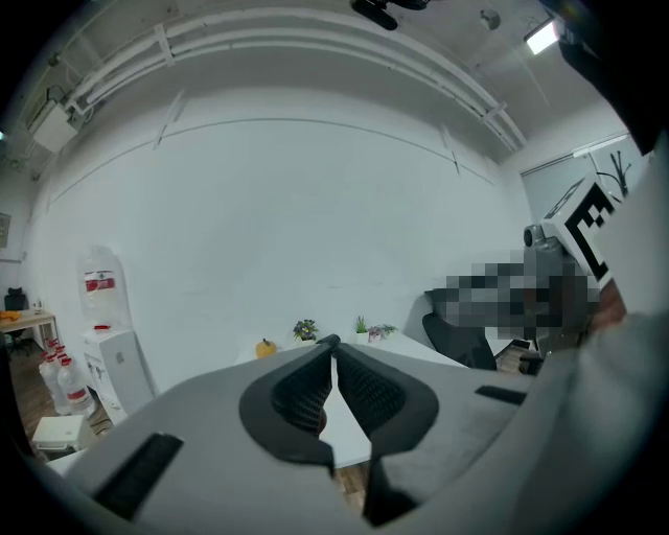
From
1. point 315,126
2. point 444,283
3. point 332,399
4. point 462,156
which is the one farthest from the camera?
point 462,156

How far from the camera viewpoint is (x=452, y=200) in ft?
3.523

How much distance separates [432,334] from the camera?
71.4 cm

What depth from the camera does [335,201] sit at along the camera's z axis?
85.2cm

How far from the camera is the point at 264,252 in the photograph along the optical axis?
0.759 meters

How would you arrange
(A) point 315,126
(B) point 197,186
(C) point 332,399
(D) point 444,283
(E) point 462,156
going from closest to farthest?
(C) point 332,399
(B) point 197,186
(A) point 315,126
(D) point 444,283
(E) point 462,156

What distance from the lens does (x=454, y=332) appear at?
2.380 ft

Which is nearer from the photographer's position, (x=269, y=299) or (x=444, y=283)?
(x=269, y=299)

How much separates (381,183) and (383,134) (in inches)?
18.70

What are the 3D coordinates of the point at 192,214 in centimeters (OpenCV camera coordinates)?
(-77.0, -28.1, 67.5)

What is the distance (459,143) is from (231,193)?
222.4 cm

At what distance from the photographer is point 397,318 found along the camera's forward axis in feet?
2.962

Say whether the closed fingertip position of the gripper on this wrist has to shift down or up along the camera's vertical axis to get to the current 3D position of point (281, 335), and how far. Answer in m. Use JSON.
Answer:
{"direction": "down", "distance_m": 0.308}

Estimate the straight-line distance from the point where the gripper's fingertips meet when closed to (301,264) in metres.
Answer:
0.709

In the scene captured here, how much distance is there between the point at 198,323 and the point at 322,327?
26.51 inches

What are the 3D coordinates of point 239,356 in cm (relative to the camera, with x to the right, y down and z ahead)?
(-44.5, 43.4, 62.8)

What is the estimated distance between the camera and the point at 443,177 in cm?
107.2

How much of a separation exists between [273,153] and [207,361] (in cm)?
124.7

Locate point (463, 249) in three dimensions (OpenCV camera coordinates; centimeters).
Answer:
(105.9, -13.6, 107.2)

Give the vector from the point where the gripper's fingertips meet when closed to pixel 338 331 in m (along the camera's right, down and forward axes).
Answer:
(0.018, 0.305, 0.710)

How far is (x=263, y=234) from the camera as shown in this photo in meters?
0.761

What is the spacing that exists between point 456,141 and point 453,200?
888 mm

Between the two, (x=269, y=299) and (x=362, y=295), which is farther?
(x=362, y=295)

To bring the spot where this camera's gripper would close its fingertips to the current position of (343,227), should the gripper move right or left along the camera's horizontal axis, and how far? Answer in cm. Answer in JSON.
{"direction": "right", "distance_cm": 4.7}

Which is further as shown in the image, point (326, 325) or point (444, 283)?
point (444, 283)

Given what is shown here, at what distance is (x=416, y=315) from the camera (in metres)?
0.935

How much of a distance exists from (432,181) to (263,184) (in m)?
1.204
